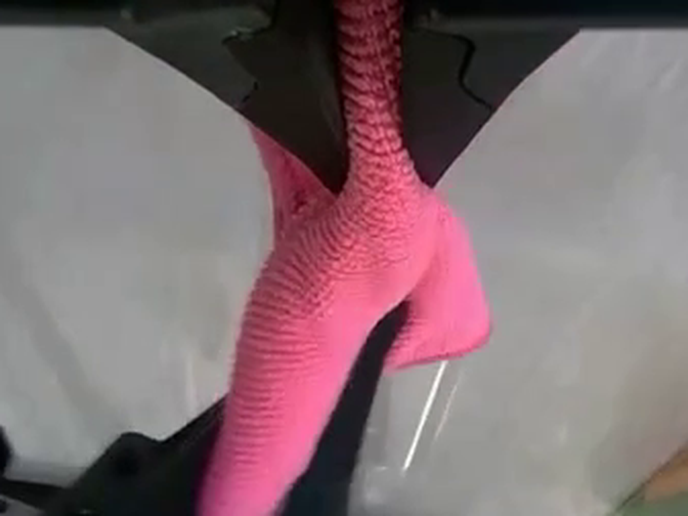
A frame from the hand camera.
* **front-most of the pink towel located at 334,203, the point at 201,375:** The pink towel located at 334,203
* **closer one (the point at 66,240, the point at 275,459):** The point at 275,459
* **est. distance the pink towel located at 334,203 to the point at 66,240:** 23.0 cm
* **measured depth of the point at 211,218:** 28.3 cm
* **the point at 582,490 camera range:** 41.3 cm
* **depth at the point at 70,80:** 24.5 cm
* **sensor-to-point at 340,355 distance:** 12.3 cm
